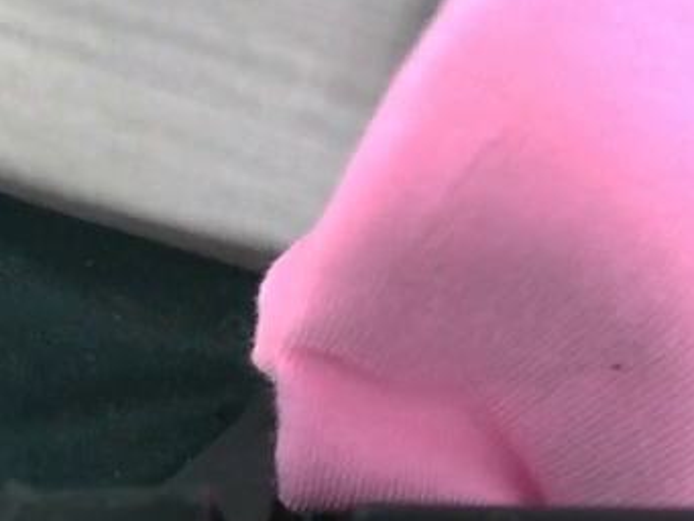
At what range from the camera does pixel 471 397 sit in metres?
0.10

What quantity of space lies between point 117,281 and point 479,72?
0.08 metres

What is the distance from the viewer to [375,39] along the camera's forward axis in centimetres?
13.5

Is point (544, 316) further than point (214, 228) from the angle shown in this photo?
No

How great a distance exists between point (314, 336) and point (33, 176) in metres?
0.08

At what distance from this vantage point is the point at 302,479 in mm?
85

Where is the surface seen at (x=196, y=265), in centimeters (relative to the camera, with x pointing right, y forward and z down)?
(-2.9, 15.2, 0.1)

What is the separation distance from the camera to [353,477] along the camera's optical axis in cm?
8.6

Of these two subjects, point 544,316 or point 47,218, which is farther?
point 47,218

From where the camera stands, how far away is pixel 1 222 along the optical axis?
0.507 feet

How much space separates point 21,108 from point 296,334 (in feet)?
0.27

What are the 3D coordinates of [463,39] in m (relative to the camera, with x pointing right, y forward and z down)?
(0.015, 0.108, -0.029)

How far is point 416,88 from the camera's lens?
10.8 cm

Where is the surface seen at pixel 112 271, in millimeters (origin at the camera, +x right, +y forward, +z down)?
(-46, 154, 2)

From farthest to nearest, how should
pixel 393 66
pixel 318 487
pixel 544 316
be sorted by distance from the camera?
1. pixel 393 66
2. pixel 544 316
3. pixel 318 487

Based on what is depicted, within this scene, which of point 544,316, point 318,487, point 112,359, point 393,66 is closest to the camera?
point 318,487

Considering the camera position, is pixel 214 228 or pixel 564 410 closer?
pixel 564 410

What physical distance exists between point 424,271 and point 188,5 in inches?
2.71

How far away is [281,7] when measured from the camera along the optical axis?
5.30 inches

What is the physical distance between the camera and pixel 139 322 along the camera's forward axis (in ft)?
0.50

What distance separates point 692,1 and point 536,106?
29 mm

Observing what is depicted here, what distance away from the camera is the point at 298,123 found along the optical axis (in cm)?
14.1

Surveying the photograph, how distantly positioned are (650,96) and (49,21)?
10.1cm
